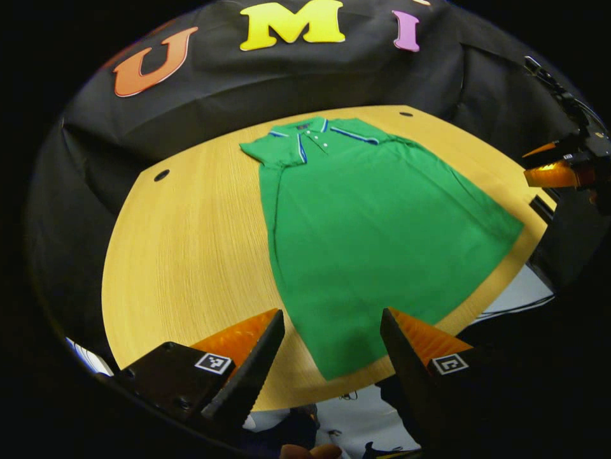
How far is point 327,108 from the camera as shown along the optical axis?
0.62 meters

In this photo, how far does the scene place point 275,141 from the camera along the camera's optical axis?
0.43 meters

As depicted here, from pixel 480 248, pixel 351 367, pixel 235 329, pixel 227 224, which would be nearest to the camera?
pixel 235 329

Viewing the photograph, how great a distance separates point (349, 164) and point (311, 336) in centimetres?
30.8

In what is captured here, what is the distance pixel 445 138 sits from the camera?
0.41 metres

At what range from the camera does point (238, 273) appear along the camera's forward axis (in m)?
0.22

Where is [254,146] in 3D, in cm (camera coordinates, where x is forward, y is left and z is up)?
(42.8, 12.3, 21.5)

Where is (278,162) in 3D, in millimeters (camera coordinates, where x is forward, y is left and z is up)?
(356, 53, 138)

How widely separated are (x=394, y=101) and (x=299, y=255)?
0.81 metres

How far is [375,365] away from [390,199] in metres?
0.24

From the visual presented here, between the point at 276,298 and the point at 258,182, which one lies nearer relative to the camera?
the point at 276,298

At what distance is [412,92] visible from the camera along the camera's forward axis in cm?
56.8

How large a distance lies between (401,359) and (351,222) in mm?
191

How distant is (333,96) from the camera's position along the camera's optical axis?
1.910ft

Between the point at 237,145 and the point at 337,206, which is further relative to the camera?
the point at 237,145

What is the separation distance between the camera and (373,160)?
34.0 centimetres

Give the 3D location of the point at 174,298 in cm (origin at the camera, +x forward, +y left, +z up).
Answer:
(21.0, 17.4, -9.7)

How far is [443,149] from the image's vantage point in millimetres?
371

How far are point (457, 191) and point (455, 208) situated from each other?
2.10 inches

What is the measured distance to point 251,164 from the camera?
0.39m

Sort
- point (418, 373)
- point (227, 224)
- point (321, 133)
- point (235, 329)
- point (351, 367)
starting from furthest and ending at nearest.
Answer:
point (321, 133) → point (227, 224) → point (351, 367) → point (235, 329) → point (418, 373)

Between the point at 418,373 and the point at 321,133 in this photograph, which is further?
the point at 321,133

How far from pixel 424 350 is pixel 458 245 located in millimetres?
190
